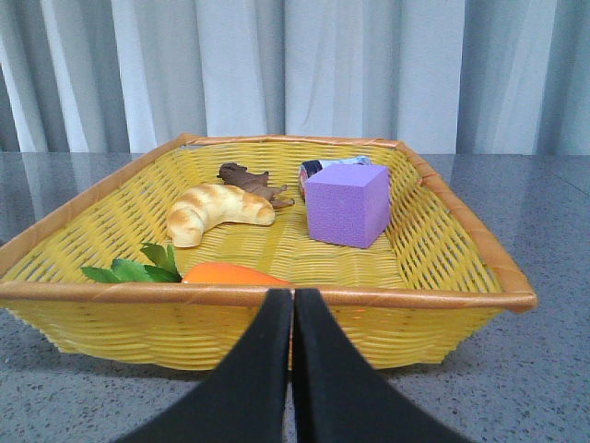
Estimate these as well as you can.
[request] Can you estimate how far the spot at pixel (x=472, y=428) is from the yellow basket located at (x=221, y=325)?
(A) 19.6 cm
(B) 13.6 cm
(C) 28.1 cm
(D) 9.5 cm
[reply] B
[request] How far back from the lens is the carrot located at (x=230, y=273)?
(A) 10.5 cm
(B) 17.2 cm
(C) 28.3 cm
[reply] C
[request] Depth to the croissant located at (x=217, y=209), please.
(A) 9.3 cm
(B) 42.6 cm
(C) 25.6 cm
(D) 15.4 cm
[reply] B
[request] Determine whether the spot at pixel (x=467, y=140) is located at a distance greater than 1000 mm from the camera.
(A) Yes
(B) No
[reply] B
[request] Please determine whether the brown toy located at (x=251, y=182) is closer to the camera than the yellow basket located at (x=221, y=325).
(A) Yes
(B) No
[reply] B
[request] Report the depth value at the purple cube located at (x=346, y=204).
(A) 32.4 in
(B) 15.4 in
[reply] B
